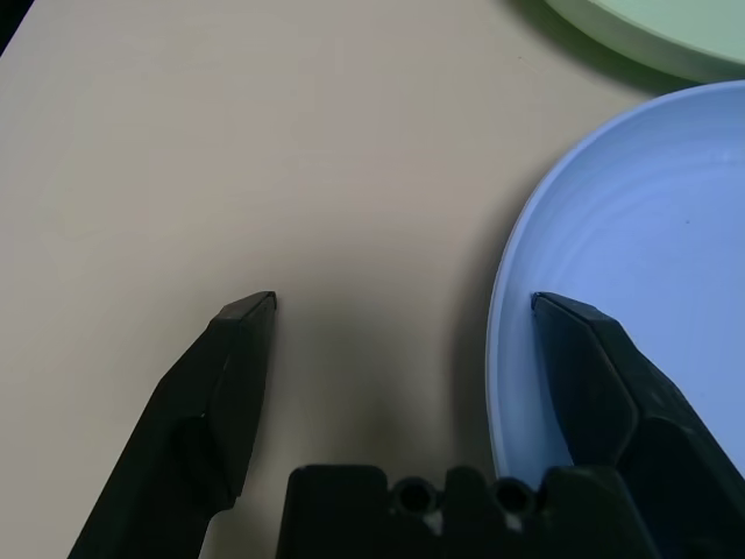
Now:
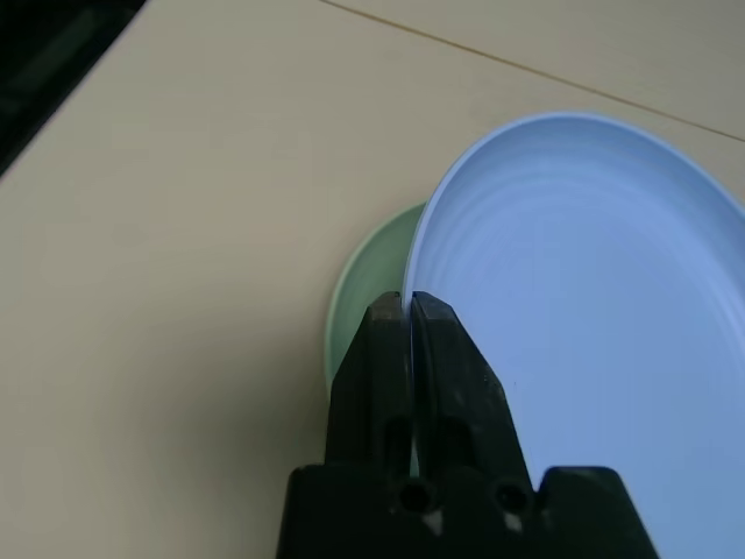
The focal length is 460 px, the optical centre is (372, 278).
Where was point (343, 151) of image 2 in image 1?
out of view
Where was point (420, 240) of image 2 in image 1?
moved
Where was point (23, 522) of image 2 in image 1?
[257, 43]
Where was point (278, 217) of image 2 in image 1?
out of view
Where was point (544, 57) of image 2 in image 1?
out of view
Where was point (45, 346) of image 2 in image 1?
out of view
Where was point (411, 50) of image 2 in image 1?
out of view
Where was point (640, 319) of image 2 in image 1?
out of view
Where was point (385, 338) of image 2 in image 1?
on the gripper
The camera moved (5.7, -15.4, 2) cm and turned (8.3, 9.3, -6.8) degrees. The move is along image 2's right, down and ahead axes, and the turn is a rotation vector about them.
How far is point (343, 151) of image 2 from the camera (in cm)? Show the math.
In image 1: out of view, so can't triangulate
Depth by eye ≈ 27.6 cm
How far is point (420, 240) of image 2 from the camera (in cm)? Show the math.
In image 1: it moved, so can't triangulate
Depth by eye ≈ 13.2 cm
